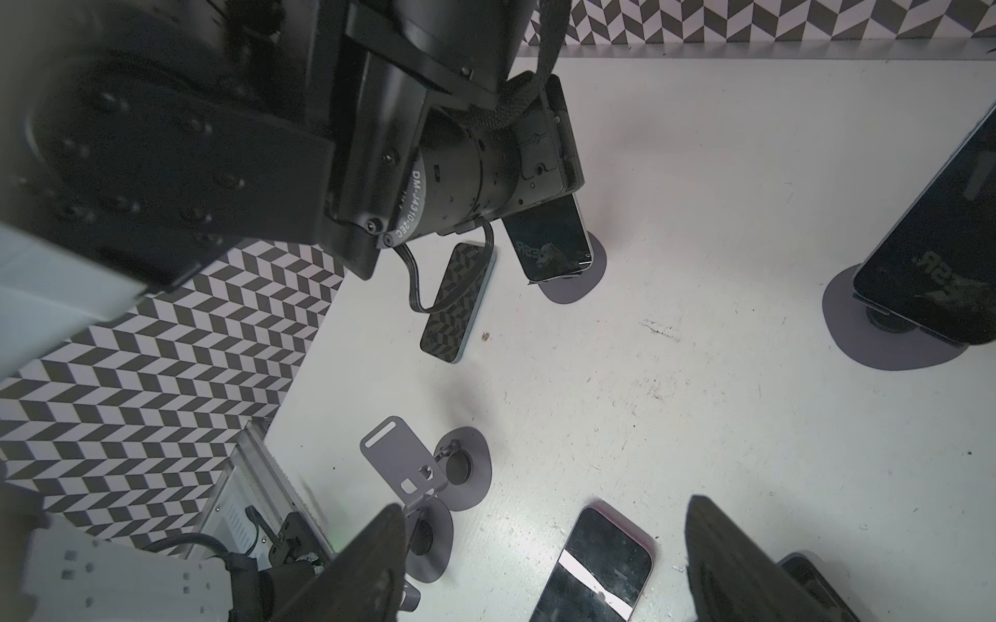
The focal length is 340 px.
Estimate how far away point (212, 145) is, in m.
0.092
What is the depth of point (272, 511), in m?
0.527
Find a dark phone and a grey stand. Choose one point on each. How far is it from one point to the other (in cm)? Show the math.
Dark phone: pixel (548, 234), depth ≈ 31.7 cm
Grey stand: pixel (876, 338), depth ≈ 26.4 cm
Difference in the image plane ≈ 26.2 cm
Depth difference = 31.7 - 26.4 = 5.3 cm
Total distance = √(difference in the image plane² + depth difference²) = √(26.2² + 5.3²) = 26.7 cm
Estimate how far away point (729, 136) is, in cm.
35.7
